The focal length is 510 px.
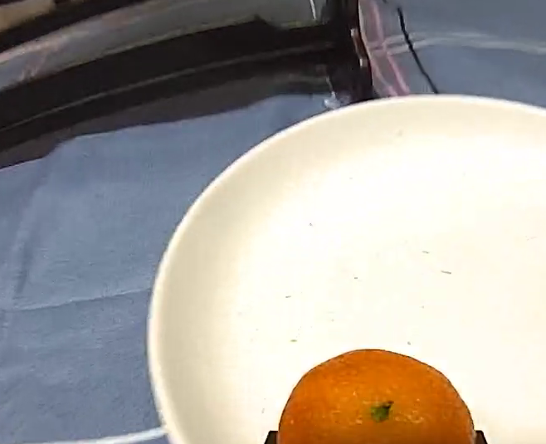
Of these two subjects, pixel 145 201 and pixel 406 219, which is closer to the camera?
pixel 406 219

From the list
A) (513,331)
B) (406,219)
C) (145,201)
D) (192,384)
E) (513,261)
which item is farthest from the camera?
(145,201)

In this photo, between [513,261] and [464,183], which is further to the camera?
[464,183]

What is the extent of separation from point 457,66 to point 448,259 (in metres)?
0.210

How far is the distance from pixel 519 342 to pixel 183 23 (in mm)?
418

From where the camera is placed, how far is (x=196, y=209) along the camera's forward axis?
211 millimetres

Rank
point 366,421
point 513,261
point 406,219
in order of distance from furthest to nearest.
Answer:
1. point 406,219
2. point 513,261
3. point 366,421

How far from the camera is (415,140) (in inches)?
9.98

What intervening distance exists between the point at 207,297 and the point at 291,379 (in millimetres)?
45

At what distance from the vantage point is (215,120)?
0.340 metres

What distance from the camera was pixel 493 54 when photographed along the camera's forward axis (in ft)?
1.204

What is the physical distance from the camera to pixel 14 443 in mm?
182

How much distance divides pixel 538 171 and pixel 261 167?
140 millimetres

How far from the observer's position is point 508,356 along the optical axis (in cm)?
17.1

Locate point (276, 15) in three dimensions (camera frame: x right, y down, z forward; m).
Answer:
(-0.003, -0.191, 0.446)

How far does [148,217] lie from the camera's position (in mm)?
276

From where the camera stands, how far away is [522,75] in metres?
0.339

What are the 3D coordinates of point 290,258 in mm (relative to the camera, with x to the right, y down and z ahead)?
(8, 16, 219)

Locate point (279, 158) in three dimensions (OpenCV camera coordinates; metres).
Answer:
(0.002, -0.030, 0.240)

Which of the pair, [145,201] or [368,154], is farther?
[145,201]

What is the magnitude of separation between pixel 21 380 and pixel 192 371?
10.1 centimetres

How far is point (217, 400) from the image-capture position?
0.160m

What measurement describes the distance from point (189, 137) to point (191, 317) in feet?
0.574
